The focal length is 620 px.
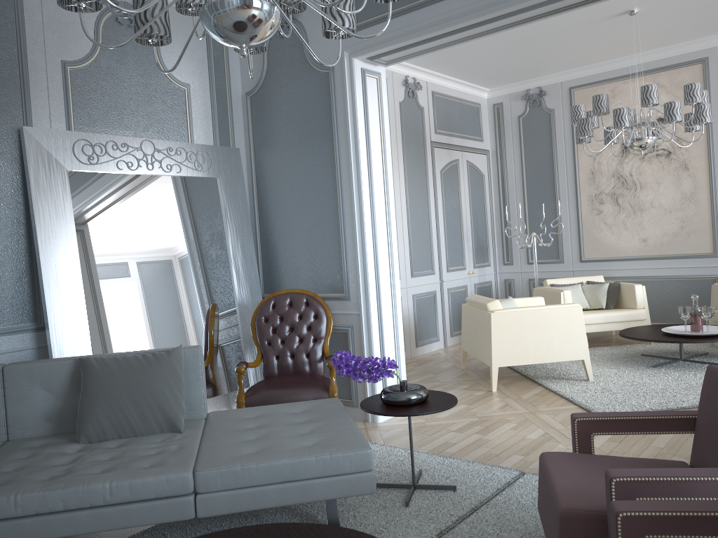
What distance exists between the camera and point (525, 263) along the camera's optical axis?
22.8 ft

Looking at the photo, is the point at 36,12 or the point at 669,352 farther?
the point at 669,352

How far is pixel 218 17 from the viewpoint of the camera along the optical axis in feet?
5.53

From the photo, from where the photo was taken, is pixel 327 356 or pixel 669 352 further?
pixel 669 352

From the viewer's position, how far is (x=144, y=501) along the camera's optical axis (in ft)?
6.57

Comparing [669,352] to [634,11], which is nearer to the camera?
[634,11]

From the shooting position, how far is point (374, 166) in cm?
381

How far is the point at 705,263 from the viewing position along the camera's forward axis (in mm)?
5806

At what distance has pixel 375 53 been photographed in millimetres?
3640

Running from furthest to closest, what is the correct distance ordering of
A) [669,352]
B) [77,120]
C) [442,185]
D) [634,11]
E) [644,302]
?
[442,185] → [644,302] → [669,352] → [634,11] → [77,120]

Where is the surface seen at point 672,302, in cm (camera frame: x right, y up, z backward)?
(303, -43, -600)

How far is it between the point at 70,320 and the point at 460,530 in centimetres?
217

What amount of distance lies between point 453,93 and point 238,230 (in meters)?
3.42

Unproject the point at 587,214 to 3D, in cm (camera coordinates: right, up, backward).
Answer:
(238, 45, -647)

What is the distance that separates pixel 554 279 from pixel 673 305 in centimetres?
115

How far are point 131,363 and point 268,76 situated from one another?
233cm

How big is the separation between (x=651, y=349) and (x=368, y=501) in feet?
12.2

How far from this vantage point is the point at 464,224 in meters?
6.64

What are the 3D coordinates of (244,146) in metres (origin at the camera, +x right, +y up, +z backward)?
(-0.80, 0.78, -4.34)

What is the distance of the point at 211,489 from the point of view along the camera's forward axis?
2030mm

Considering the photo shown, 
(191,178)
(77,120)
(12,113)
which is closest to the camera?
(12,113)

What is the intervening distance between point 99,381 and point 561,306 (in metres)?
3.12

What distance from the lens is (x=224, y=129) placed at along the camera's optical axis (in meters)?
4.20
